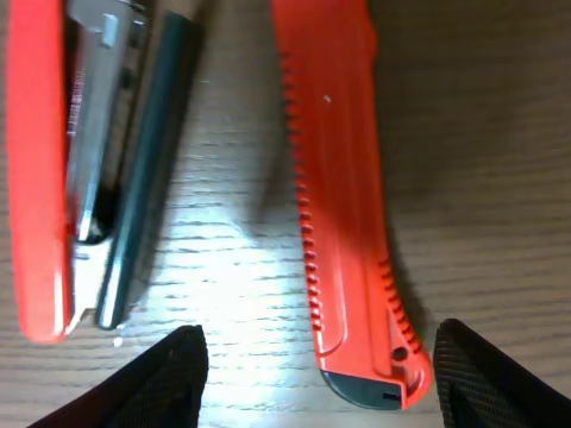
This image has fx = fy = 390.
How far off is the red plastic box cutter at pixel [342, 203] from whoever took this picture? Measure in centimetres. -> 10.8 cm
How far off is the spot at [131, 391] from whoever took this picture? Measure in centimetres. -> 6.4 cm
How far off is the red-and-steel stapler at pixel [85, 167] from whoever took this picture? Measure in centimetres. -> 10.7 cm
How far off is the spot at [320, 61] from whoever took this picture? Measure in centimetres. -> 9.9 cm
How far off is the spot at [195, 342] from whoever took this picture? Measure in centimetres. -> 8.9 cm
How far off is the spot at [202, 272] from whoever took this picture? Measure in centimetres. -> 13.3 cm
